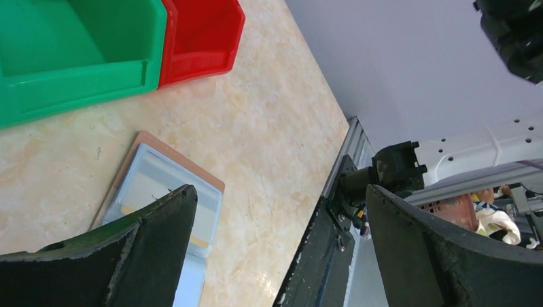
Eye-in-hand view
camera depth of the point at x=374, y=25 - 698 mm
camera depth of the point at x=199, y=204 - 274 mm
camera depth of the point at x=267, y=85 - 477 mm
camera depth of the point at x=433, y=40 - 667 mm
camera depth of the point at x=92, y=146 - 226 mm
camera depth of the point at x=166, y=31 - 233 mm
